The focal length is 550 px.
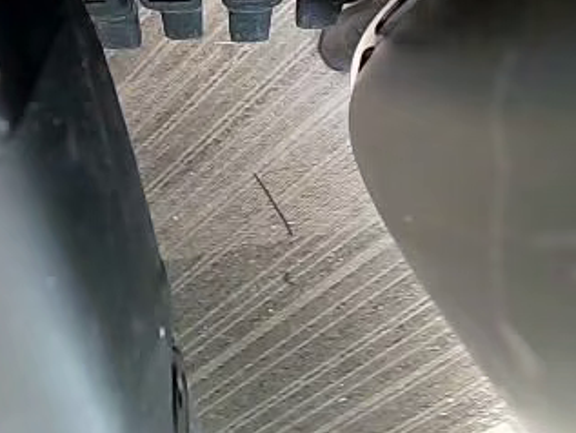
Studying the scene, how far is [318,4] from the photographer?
0.105 meters

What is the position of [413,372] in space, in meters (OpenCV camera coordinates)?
(0.153, 0.191, 0.757)

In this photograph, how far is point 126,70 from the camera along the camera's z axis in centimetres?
64.9

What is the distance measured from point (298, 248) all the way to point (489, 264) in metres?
0.598

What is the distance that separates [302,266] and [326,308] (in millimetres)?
63

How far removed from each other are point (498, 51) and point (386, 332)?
2.168 ft

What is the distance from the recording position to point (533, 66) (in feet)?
0.331

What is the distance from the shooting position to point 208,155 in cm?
67.9

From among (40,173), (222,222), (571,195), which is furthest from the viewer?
(222,222)

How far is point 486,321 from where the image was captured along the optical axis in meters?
0.119

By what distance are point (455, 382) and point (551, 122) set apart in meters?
0.712

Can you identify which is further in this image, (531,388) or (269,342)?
(269,342)

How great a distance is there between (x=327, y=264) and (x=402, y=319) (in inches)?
4.42

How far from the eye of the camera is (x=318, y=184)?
679 mm

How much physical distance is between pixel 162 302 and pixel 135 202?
0.055ft

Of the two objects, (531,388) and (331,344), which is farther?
(331,344)

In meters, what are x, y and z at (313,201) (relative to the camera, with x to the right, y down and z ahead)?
(0.030, -0.020, 0.688)

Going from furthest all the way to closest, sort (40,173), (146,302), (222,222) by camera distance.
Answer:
(222,222) → (146,302) → (40,173)

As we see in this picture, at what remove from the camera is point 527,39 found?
0.102 m

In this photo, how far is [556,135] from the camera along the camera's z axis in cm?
9.7

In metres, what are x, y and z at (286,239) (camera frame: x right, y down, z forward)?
(-0.003, 0.027, 0.709)

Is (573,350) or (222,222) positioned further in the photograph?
(222,222)

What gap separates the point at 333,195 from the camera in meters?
0.682
